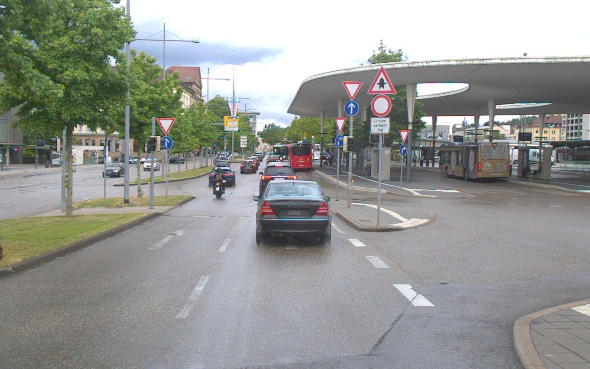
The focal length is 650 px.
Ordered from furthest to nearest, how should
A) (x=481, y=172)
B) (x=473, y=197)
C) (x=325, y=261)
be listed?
(x=481, y=172)
(x=473, y=197)
(x=325, y=261)

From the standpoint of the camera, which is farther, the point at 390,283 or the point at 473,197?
the point at 473,197

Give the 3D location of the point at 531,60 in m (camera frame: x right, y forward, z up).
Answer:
(14.50, 39.72, 7.25)

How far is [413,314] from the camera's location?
24.6 ft

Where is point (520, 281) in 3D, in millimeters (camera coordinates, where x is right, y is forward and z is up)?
(3328, 9605, -1363)

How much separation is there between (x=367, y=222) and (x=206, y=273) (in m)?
9.53

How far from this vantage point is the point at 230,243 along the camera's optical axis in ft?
47.4

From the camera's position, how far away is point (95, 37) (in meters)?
18.3

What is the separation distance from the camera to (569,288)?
9104mm

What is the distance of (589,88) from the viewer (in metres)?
49.8

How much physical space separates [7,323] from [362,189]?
114 ft

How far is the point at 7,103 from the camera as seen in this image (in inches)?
740

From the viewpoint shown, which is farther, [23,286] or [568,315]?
[23,286]

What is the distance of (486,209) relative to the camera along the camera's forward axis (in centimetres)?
2605

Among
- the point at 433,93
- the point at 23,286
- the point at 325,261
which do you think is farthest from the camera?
the point at 433,93

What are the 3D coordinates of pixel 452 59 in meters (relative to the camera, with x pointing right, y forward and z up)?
(10.26, 42.30, 7.80)

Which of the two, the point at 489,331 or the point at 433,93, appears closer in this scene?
the point at 489,331

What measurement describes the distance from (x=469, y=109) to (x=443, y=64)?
123 ft

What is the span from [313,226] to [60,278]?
5.42m

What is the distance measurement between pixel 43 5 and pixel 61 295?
18.3 feet

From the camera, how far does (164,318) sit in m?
7.12

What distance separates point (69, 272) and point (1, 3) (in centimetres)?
464

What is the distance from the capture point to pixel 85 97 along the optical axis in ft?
64.8
